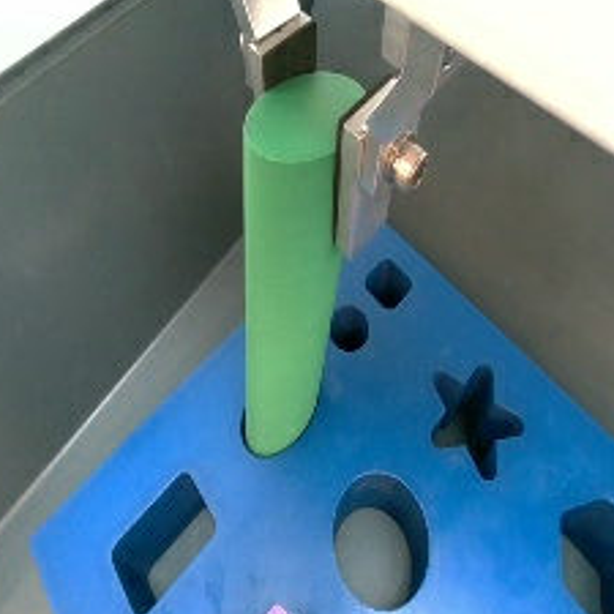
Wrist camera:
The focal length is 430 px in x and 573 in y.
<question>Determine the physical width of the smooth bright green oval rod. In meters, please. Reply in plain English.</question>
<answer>A grasp on the smooth bright green oval rod requires a jaw opening of about 0.032 metres.</answer>
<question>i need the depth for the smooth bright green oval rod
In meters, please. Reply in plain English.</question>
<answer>The camera is separated from the smooth bright green oval rod by 0.117 metres.</answer>
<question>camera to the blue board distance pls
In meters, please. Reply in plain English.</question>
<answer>The range from the camera to the blue board is 0.191 metres.</answer>
